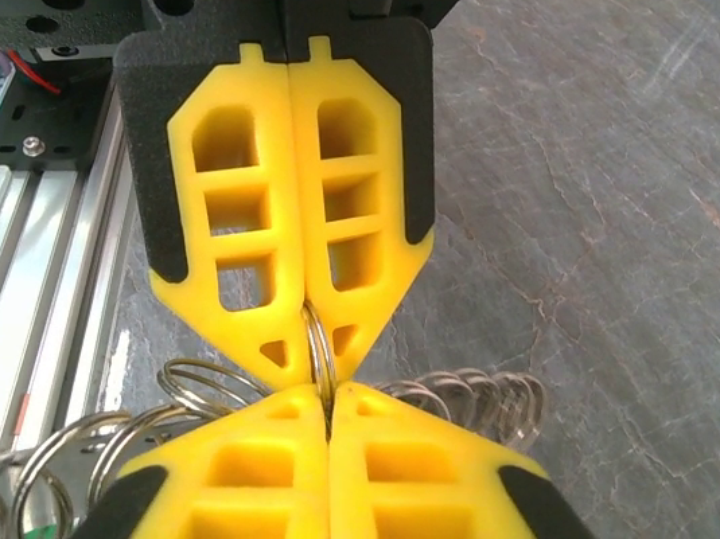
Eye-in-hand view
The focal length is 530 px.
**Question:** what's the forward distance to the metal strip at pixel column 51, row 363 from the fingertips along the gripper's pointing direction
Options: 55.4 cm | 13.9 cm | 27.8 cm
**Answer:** 13.9 cm

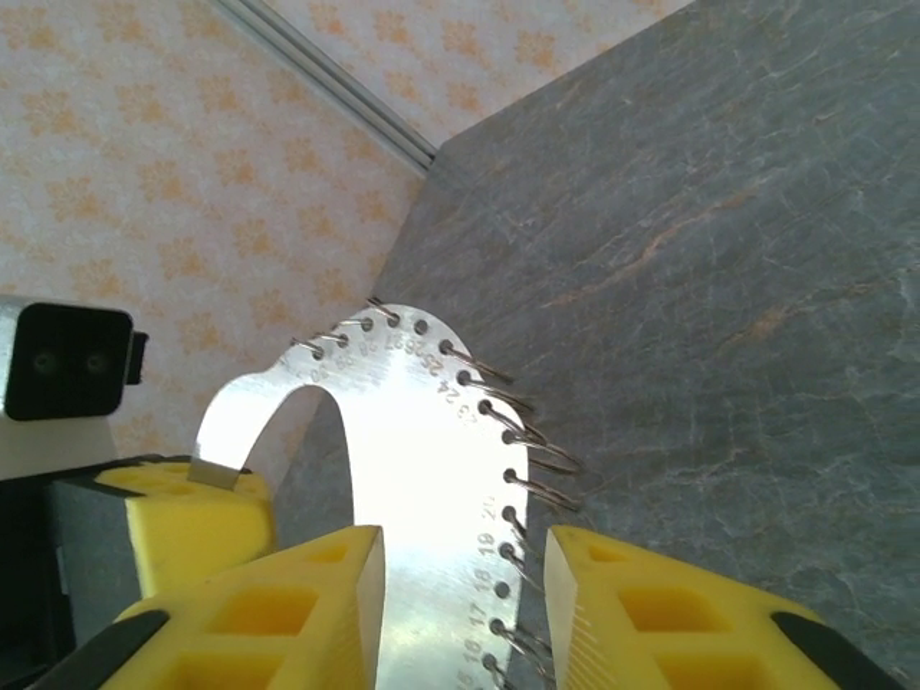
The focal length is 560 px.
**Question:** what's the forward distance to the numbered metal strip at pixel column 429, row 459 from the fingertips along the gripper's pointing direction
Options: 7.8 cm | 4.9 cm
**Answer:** 4.9 cm

